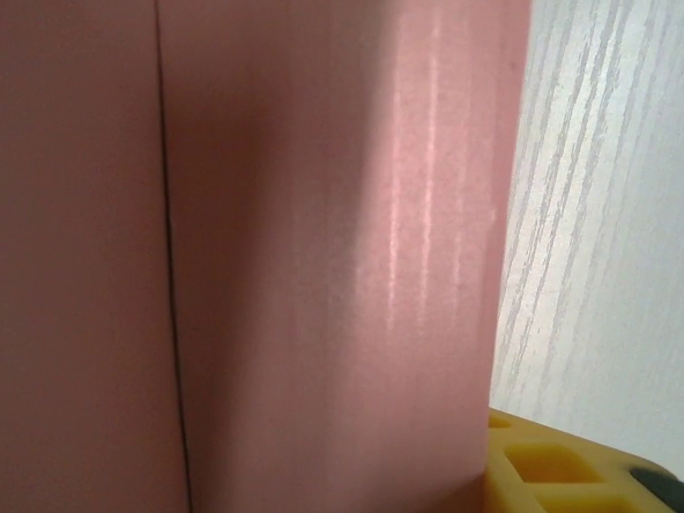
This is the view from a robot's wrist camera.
Of the point at (44, 227) and the point at (551, 230), which has the smaller depth?
Answer: Pretty sure it's the point at (44, 227).
Which is farther away in this picture, the point at (334, 505) or the point at (631, 365)?
Answer: Looks like the point at (631, 365).
Am I right that the point at (663, 129) is closer to the camera than the point at (616, 461), or not?
Answer: no
The point at (551, 230) to the point at (334, 505), how far?
Answer: Roughly 12.7 cm in a straight line.
